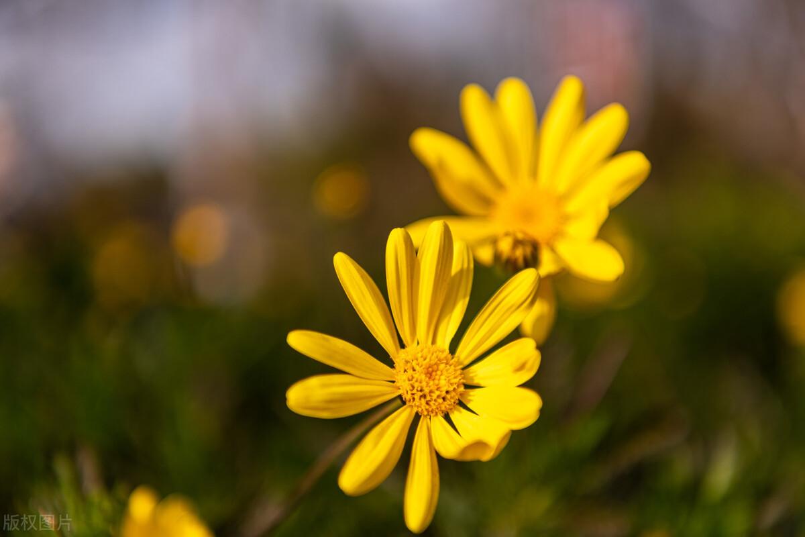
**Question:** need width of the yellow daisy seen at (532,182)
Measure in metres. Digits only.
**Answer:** 0.05

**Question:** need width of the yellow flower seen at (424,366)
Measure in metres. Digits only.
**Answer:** 0.05

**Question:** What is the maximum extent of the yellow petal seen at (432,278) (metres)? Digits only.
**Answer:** 0.02

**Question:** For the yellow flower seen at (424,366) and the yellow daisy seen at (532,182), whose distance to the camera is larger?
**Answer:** yellow daisy

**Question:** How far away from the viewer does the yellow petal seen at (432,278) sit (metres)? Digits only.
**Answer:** 0.16

